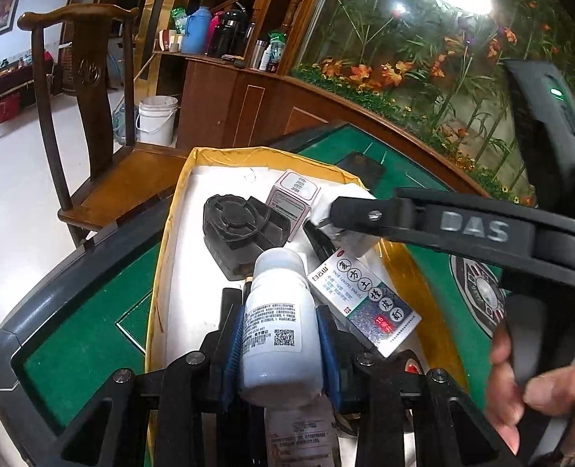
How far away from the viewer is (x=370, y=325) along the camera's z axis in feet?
0.439

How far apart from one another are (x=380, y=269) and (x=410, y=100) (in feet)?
4.184

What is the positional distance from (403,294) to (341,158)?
1.013 feet

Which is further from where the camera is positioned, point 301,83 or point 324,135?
point 301,83

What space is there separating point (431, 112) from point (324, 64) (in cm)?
63.9

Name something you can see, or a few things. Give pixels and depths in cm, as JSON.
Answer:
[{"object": "yellow-walled box", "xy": [169, 227], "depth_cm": 13.8}, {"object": "medicine carton", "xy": [364, 302], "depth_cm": 14.2}, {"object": "white bottle", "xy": [277, 323], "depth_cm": 9.2}]

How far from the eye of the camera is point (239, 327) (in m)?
0.096

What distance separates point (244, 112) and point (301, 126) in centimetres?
34.7

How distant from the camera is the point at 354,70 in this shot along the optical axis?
42.86 inches

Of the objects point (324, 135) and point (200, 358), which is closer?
point (200, 358)

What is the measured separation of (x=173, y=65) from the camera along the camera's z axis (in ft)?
4.598

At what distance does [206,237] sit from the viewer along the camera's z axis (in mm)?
170

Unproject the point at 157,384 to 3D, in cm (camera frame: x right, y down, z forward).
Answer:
(-4.3, 5.0, 6.3)

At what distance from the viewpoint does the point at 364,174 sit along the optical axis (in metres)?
0.392

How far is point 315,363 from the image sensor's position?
0.082 meters

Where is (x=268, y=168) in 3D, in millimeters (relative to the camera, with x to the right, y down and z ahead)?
(-18, -64, 238)

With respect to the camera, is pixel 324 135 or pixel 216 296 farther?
pixel 324 135

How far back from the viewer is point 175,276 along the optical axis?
0.492 ft
